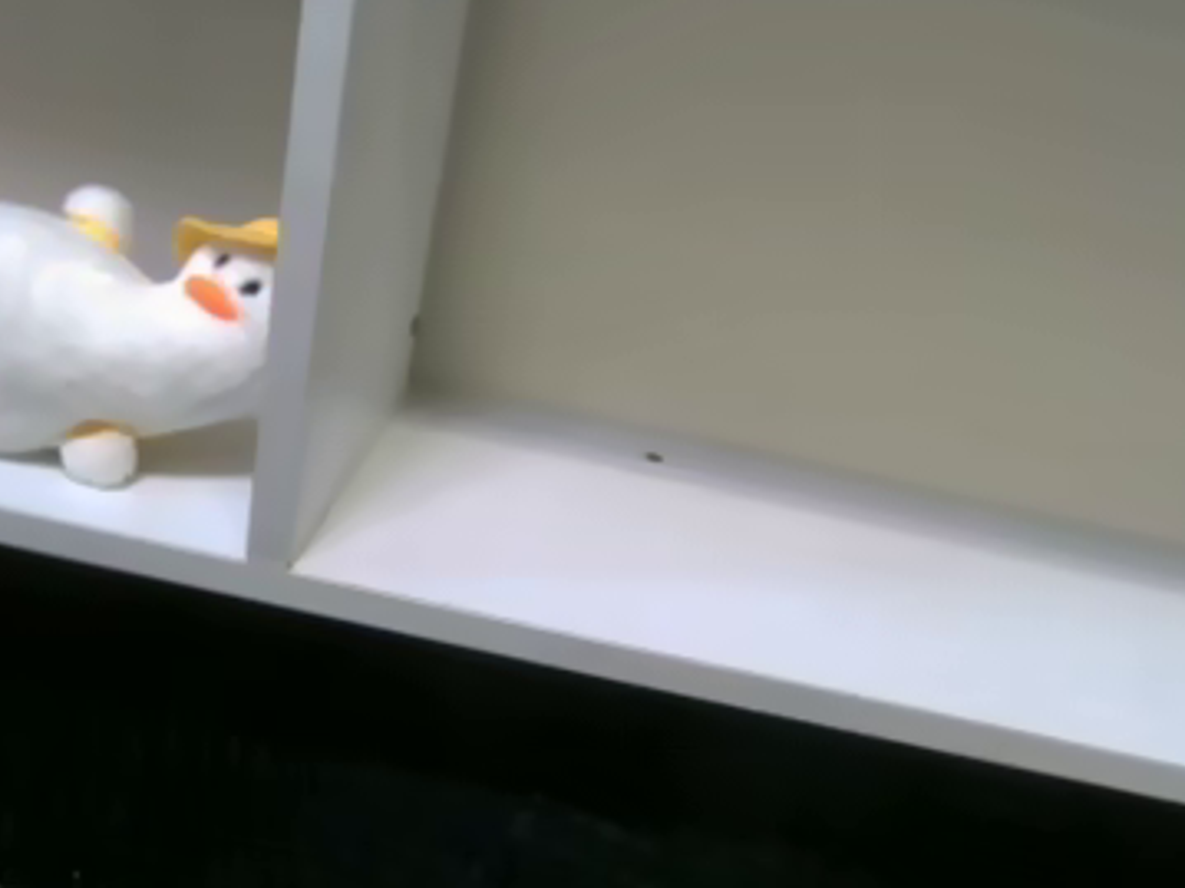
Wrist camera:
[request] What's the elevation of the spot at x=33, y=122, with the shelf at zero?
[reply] approx. 8 cm
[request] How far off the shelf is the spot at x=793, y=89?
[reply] approx. 15 cm
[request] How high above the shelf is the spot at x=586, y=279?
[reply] approx. 6 cm
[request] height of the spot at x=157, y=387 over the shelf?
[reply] approx. 3 cm
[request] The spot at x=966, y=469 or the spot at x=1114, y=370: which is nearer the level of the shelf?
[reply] the spot at x=966, y=469
